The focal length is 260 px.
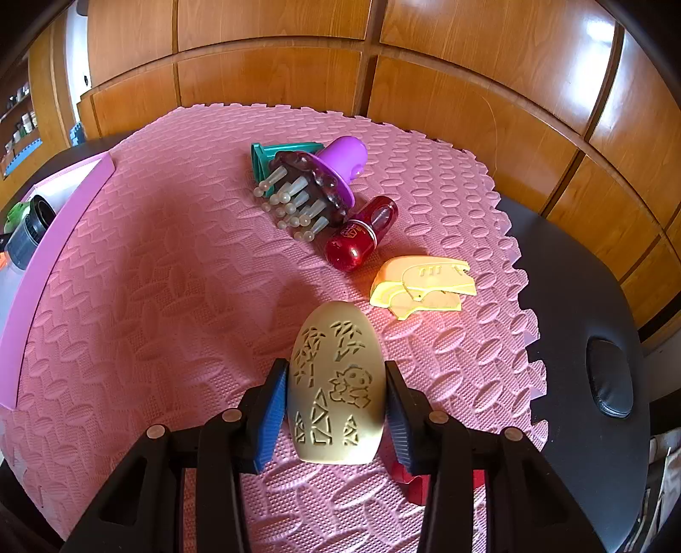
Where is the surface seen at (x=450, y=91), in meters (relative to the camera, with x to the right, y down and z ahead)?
(0.175, -0.311, 0.277)

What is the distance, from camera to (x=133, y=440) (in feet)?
0.298

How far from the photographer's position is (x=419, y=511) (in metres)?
0.092

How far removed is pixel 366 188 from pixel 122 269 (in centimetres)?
21.9

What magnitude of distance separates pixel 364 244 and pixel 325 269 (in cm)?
3.1

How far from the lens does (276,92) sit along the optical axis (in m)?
0.343

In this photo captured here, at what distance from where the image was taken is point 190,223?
0.179m

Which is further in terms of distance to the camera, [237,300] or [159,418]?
[237,300]

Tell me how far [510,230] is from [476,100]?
22.6 centimetres

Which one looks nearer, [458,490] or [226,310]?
[458,490]

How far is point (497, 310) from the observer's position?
169mm

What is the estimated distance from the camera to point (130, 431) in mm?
93

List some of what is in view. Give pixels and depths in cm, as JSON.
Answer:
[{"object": "pink foam mat", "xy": [149, 298], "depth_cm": 13.9}]

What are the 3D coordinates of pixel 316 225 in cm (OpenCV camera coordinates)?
(-1.1, -4.5, 16.1)

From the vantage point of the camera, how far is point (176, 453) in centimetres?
6.1

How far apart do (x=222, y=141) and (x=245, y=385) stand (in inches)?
11.49

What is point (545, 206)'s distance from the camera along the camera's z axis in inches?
14.16

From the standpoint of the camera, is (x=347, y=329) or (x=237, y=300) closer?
(x=347, y=329)
